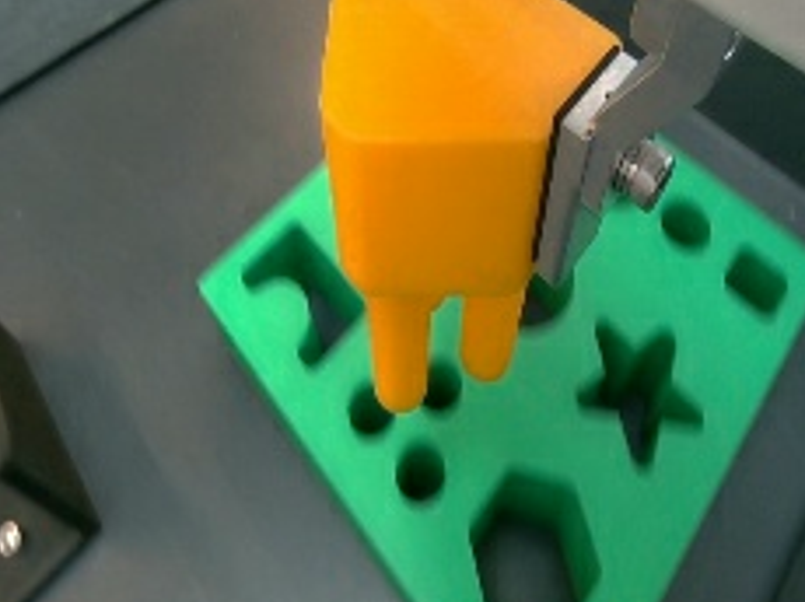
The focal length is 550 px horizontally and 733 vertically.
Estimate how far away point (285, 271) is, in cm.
31.0
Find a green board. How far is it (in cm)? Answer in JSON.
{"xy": [631, 390], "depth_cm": 29.6}
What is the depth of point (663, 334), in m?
0.265
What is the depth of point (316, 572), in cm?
26.6
